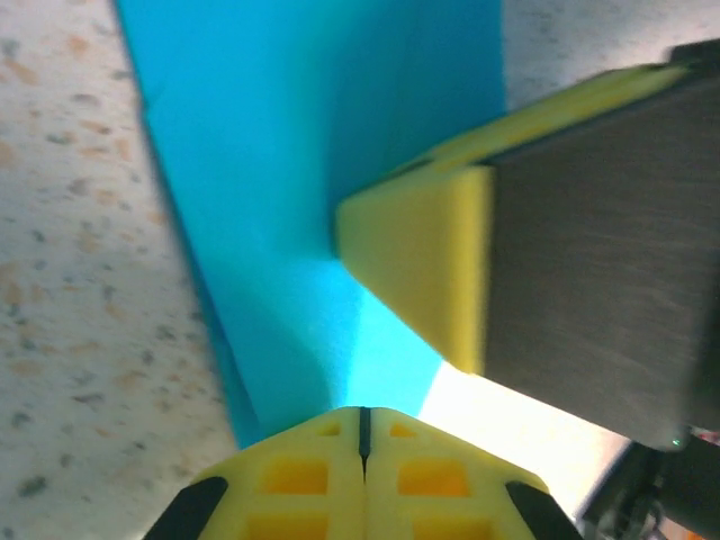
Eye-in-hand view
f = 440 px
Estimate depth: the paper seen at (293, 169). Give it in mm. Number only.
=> 85
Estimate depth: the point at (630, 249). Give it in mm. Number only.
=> 59
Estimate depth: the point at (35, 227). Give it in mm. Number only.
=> 62
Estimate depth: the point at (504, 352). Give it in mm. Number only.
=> 71
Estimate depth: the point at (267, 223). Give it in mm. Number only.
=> 84
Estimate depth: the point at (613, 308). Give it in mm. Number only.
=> 63
